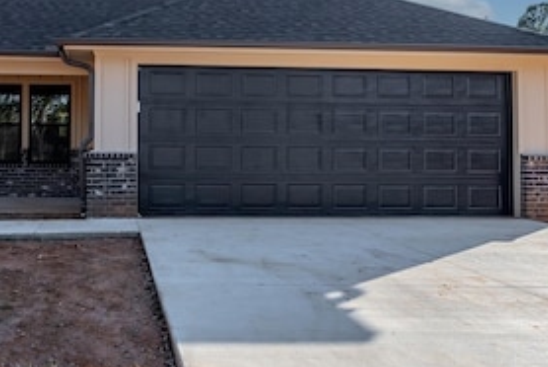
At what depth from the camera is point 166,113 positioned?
31.0 ft

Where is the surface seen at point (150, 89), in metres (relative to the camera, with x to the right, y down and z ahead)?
(-1.89, -1.43, 9.35)

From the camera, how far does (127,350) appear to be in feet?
13.7

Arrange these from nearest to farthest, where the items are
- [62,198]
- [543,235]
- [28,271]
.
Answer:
[28,271] → [543,235] → [62,198]

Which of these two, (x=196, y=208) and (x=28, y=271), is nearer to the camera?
(x=28, y=271)

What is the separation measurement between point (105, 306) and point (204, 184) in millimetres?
4801

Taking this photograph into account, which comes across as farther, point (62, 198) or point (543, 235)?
point (62, 198)

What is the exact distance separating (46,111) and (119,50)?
3679 millimetres

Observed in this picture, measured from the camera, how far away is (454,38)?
10369mm

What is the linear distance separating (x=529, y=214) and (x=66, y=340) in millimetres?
8566

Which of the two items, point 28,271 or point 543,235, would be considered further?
point 543,235

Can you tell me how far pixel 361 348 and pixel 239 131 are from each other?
19.4 ft

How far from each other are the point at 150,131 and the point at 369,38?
3620 mm

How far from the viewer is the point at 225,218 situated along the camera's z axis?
9657mm

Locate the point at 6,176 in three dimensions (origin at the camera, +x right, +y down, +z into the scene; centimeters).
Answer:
(-534, -11, 1182)

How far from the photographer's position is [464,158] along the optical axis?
424 inches

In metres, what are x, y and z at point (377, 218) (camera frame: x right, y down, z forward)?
(1.49, 0.50, 10.28)

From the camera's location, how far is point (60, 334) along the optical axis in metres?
4.31

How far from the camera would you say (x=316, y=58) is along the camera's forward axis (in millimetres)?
9891

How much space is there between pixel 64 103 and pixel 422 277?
325 inches

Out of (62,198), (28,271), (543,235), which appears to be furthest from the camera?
(62,198)

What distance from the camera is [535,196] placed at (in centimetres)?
1095

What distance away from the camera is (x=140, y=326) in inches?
181
